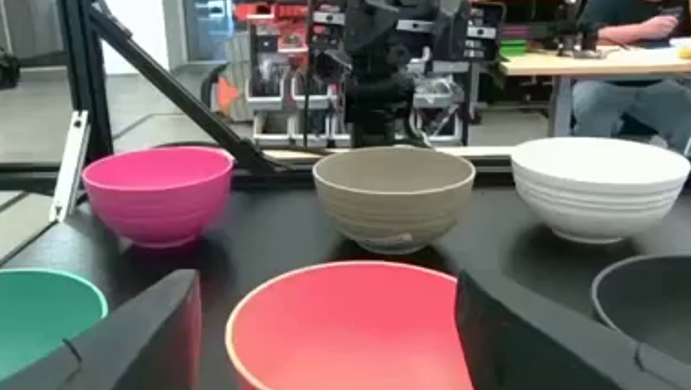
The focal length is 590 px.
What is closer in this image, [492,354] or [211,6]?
[492,354]

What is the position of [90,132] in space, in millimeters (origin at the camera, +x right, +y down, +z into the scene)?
(-324, -79, 717)

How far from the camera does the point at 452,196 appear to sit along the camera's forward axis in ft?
1.70

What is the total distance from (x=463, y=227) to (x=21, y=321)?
1.377 feet

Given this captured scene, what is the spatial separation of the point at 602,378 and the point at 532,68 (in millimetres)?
2299

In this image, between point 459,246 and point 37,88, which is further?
point 37,88

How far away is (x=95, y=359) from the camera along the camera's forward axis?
0.07m

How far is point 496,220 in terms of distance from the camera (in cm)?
63.4

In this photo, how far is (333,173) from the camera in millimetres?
603

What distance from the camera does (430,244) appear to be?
58.0 centimetres

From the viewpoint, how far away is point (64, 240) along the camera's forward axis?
0.59 m

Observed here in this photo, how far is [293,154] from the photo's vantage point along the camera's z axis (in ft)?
2.72

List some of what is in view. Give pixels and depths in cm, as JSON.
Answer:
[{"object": "red bowl", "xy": [357, 363], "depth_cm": 36.4}]

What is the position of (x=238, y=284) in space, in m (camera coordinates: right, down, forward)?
(-0.092, 0.077, 0.502)

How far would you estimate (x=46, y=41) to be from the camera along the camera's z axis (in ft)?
15.09

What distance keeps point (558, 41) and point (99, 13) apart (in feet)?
7.24

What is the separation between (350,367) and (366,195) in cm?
17.5

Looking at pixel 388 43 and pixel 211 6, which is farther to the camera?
pixel 211 6
